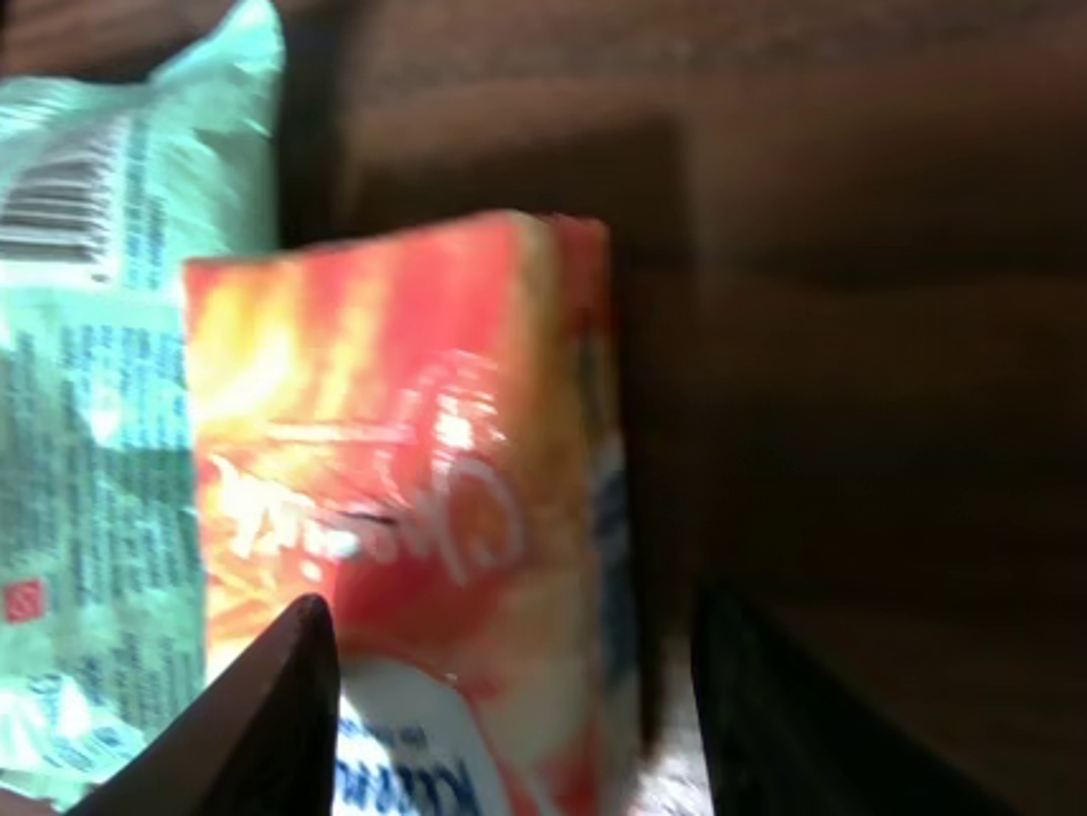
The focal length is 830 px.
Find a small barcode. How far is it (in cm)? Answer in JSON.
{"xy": [54, 219], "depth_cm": 10.6}
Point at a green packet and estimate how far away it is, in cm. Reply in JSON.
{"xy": [3, 446], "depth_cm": 10.7}
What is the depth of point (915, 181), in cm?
8.9
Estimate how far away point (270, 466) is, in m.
0.091
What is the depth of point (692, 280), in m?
0.102
